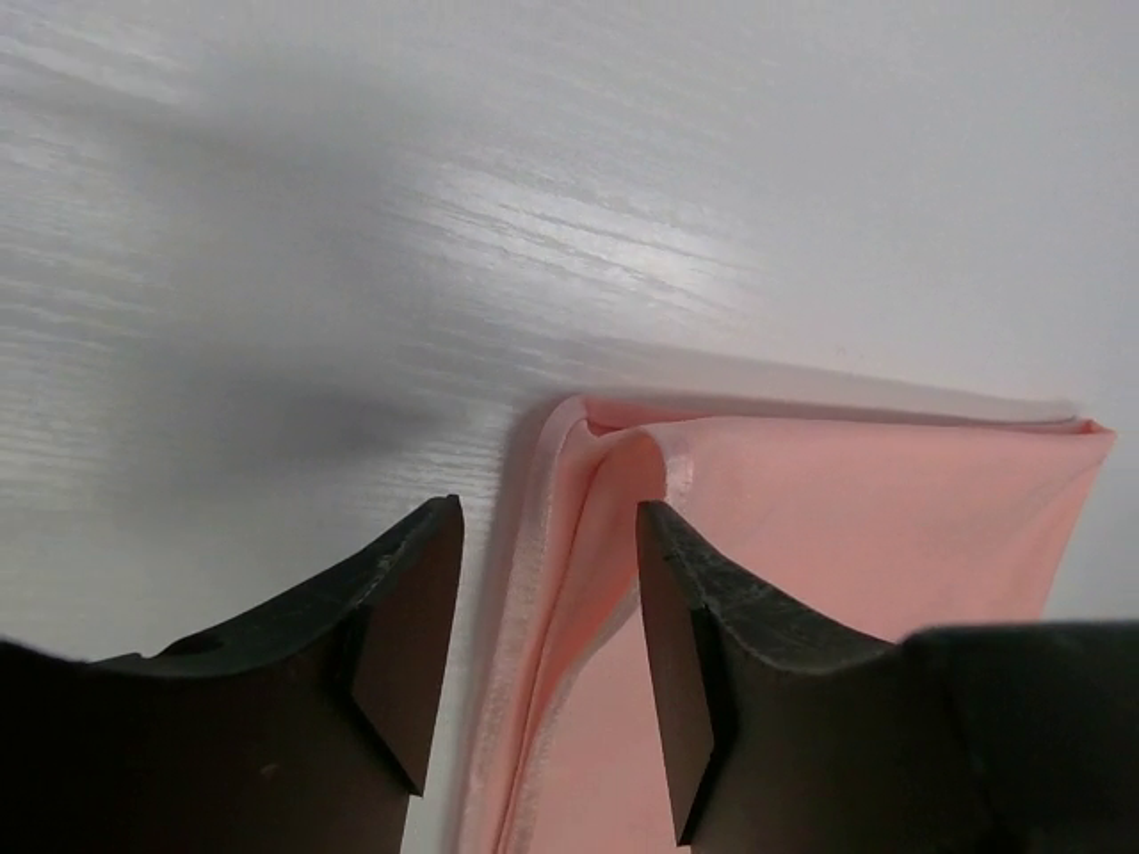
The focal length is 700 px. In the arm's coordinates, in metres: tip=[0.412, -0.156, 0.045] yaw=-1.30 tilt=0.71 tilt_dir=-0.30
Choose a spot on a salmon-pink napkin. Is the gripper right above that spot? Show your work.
Salmon-pink napkin: pixel (899, 529)
Going straight down, the gripper lands at: (496, 464)
Gap right in the picture ≈ 0.143 m
Gap up in the picture ≈ -0.044 m
Picture right, in the arm's axes = (cos(yaw), sin(yaw)) = (cos(-1.30), sin(-1.30)) = (0.267, -0.964)
Picture up, in the arm's axes = (-sin(yaw), cos(yaw)) = (0.964, 0.267)
Move = gap right * picture right + gap up * picture up = 0.143 * (0.267, -0.964) + (-0.044) * (0.964, 0.267) = (-0.004, -0.150) m
Target = tip + move = (0.412, -0.156) + (-0.004, -0.150) = (0.408, -0.306) m
Distance to move = sqrt((-0.004)^2 + (-0.150)^2) = 0.150 m
Lined up (within 0.02 m)? 0.150 >= 0.02, so no
